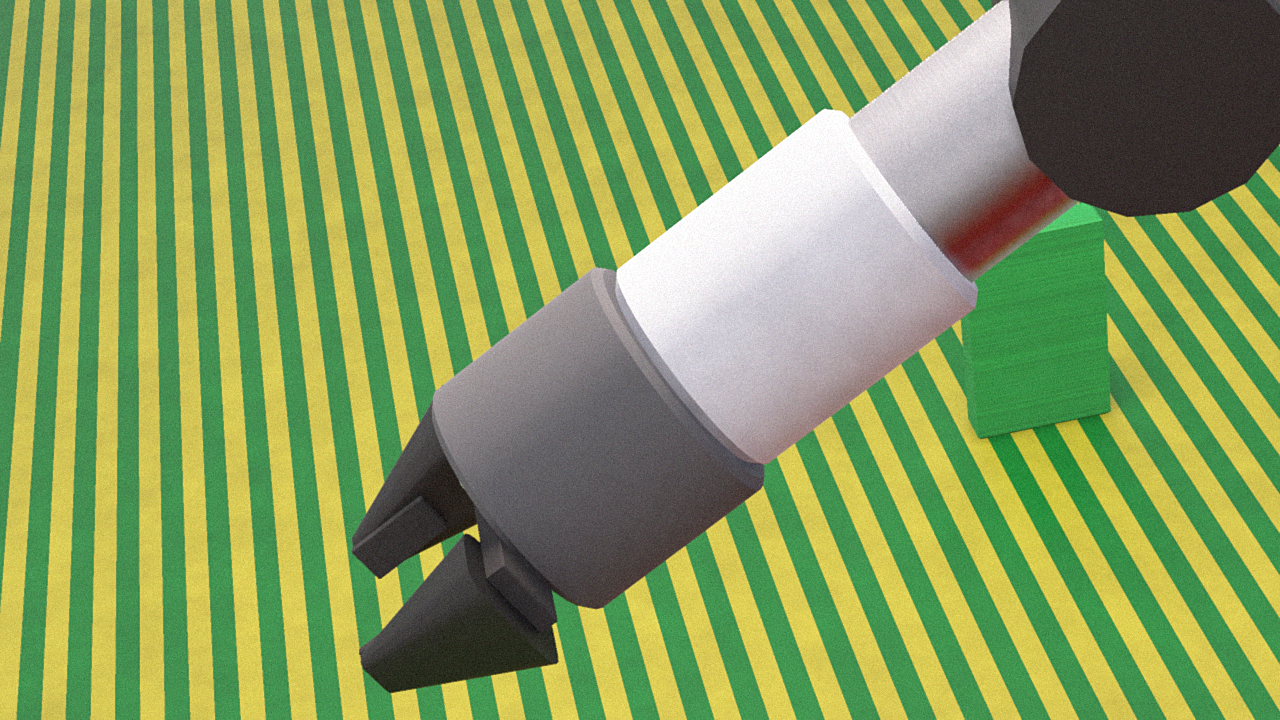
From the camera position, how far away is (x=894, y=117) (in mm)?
635

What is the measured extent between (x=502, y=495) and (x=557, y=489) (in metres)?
0.014

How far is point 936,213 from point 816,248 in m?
0.030

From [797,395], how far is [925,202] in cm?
5.7

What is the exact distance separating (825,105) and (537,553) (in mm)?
2344

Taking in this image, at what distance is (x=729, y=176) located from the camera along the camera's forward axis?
2836 millimetres

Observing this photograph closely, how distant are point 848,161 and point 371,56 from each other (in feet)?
8.683

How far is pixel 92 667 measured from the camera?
7.306 feet

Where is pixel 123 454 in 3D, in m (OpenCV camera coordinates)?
(-0.498, 0.091, 2.512)

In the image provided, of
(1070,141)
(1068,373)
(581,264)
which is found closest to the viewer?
(1070,141)

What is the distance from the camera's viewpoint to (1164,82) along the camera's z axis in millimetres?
609

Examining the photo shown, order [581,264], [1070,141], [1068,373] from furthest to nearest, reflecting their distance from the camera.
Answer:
[581,264] > [1068,373] > [1070,141]

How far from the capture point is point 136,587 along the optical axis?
2.319 metres

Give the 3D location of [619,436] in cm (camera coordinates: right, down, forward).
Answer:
(-0.5, 1.9, 63.5)

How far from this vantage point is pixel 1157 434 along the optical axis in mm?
2316

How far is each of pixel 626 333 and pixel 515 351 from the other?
0.106 ft

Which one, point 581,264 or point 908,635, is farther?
point 581,264

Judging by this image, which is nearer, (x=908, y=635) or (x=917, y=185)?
(x=917, y=185)

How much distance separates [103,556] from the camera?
236.8 centimetres

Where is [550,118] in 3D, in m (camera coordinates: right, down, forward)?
(-0.104, -0.279, 3.014)

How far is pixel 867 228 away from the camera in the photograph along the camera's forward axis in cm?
62.5

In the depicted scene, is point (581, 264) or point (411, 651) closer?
point (411, 651)

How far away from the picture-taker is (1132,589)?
213.3 cm
